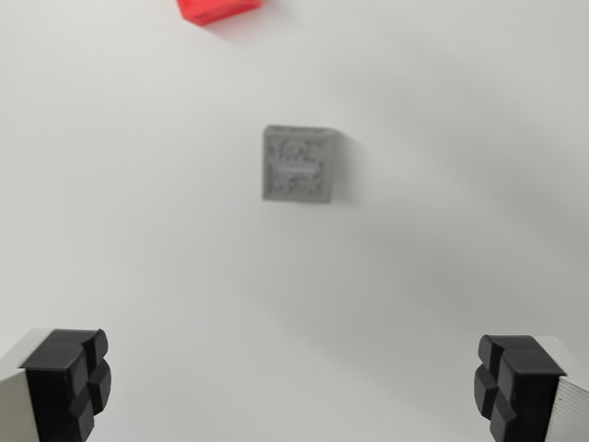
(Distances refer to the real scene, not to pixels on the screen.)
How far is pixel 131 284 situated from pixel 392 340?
0.831 feet

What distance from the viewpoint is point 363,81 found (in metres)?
0.38

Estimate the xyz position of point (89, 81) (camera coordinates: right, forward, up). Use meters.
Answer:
(-0.174, 0.381, 0.114)

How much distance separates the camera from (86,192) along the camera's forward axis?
1.330ft

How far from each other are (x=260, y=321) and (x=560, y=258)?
0.28m

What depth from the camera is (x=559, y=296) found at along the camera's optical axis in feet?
1.42

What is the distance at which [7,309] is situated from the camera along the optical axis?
0.43m

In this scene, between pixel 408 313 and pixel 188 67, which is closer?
pixel 188 67

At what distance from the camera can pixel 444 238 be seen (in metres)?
0.42

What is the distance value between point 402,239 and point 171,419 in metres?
0.29

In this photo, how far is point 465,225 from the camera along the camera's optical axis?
0.41 metres

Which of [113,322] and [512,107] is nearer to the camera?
[512,107]

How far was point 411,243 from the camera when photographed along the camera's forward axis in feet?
1.38

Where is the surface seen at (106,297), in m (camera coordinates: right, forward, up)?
(-0.182, 0.431, -0.073)

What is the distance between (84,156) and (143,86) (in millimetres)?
80

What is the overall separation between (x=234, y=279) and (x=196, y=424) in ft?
0.54

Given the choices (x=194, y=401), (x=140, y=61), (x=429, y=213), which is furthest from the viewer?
(x=194, y=401)

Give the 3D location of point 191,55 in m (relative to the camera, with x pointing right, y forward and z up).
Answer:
(-0.089, 0.377, 0.134)

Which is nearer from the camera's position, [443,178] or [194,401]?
[443,178]

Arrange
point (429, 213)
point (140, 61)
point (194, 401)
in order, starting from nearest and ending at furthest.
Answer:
point (140, 61) → point (429, 213) → point (194, 401)

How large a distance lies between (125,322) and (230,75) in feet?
0.82

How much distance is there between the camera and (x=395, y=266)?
0.42 meters

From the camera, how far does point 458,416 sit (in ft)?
1.53
